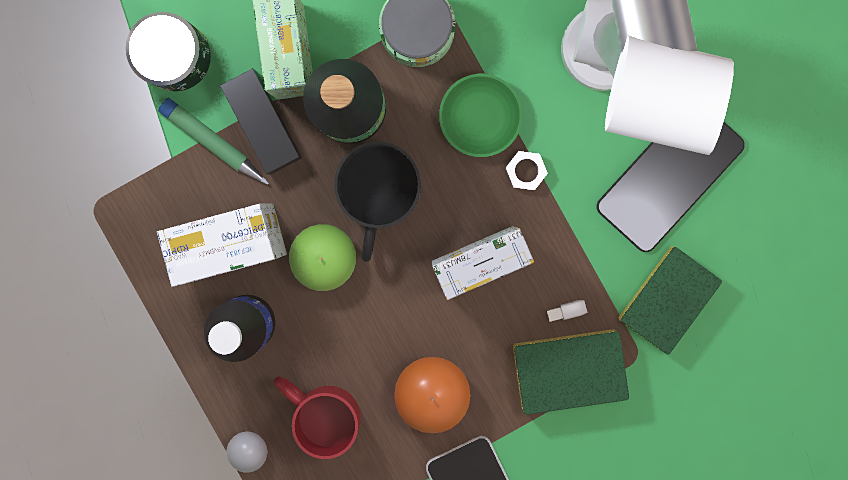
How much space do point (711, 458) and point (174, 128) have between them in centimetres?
66.9

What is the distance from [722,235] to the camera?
6.643 feet

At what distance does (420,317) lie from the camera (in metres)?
2.03

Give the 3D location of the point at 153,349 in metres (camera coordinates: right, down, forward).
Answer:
(-0.389, 0.157, 2.745)

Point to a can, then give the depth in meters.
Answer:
(168, 51), 1.911 meters

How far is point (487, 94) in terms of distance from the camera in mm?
2017

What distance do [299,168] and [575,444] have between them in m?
0.41

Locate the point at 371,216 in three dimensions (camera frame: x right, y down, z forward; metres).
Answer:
(-0.056, -0.025, 2.020)

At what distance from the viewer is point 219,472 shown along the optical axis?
2.75 m

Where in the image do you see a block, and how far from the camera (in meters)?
(261, 121), 1.969 meters

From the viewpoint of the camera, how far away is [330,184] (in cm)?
202.4

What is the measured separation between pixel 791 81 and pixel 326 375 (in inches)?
22.95

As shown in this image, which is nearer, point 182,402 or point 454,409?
point 454,409

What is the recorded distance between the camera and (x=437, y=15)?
6.305ft

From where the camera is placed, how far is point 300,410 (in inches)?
79.71

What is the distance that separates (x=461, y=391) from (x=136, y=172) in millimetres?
930

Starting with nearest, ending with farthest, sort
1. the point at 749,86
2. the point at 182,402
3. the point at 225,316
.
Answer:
the point at 225,316 < the point at 749,86 < the point at 182,402

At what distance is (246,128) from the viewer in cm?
196.9

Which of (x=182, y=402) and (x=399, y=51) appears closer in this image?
(x=399, y=51)
